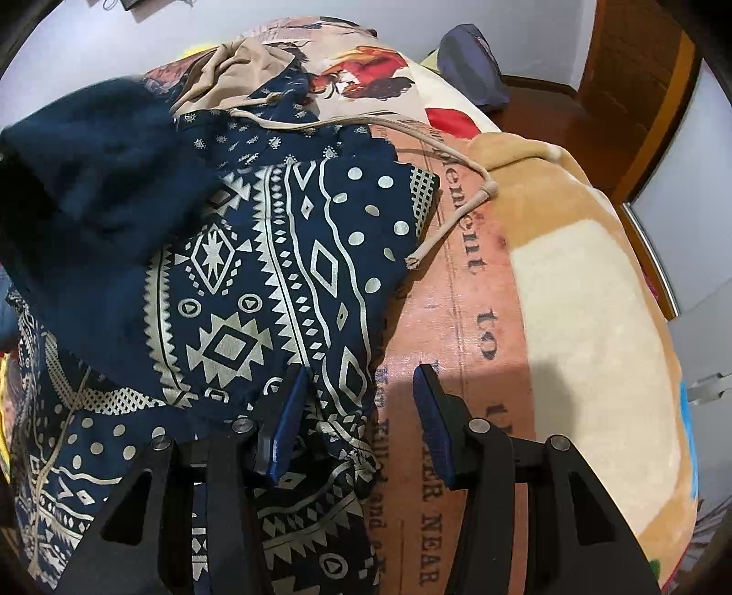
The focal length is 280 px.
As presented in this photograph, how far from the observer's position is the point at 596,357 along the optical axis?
0.10 m

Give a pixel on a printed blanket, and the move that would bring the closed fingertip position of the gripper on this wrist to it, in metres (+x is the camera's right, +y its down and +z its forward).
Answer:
[572,321], offset (0.104, -0.028, -0.020)

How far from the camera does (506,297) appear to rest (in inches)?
4.86

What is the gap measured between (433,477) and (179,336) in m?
0.13

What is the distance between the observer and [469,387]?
116 mm

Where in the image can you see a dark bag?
(476,60)

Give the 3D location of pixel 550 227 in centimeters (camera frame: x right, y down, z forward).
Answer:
(10.9, -4.3, 12.8)

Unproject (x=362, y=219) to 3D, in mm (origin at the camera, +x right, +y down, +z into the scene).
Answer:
(3, -41, 135)

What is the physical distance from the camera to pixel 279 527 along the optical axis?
3.17 inches

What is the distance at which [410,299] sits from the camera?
0.458 feet

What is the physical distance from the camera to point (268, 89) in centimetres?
22.2

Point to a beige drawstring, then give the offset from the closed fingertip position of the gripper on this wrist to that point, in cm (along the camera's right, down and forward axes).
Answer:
(458,211), offset (5.5, -8.7, 1.5)

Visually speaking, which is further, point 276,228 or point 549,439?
point 276,228

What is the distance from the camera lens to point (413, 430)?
0.11 meters

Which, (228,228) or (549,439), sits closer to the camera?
(549,439)

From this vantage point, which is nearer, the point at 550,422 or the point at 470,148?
the point at 550,422

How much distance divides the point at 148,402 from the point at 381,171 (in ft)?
0.55

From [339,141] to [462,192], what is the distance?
0.283 ft

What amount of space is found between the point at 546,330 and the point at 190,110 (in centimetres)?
37.1

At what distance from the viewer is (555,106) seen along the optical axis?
3.258ft
